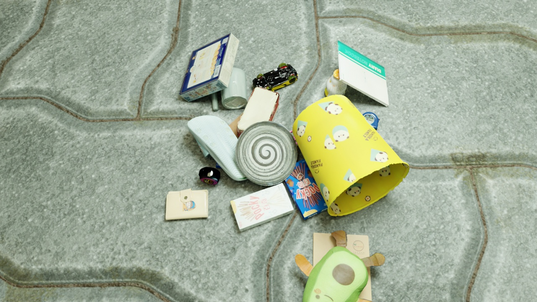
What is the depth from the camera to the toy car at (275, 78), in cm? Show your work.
Edge pixels: (254, 87), (294, 68)
Actual span across the line of sight ~ 14.1 cm
Span in pixels = sqrt((294 - 254)**2 + (87 - 68)**2) = 44 px
Focal length ~ 380 px
Distance = focal length * actual span / span in pixels = 380 * 14.1 / 44 = 121.8 cm
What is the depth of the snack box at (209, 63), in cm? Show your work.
Edge pixels: (233, 34), (184, 99)
Actual span across the line of sight ~ 25.2 cm
Span in pixels = sqrt((233 - 184)**2 + (99 - 34)**2) = 81 px
Distance = focal length * actual span / span in pixels = 380 * 25.2 / 81 = 118.2 cm
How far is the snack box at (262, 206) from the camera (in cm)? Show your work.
Edge pixels: (234, 216), (289, 197)
Actual span across the line of sight ~ 16.0 cm
Span in pixels = sqrt((289 - 234)**2 + (216 - 197)**2) = 58 px
Distance = focal length * actual span / span in pixels = 380 * 16.0 / 58 = 104.8 cm
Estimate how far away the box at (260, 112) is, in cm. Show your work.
Edge pixels: (261, 88), (239, 134)
Actual span across the line of sight ~ 15.2 cm
Span in pixels = sqrt((261 - 239)**2 + (134 - 88)**2) = 51 px
Distance = focal length * actual span / span in pixels = 380 * 15.2 / 51 = 113.3 cm
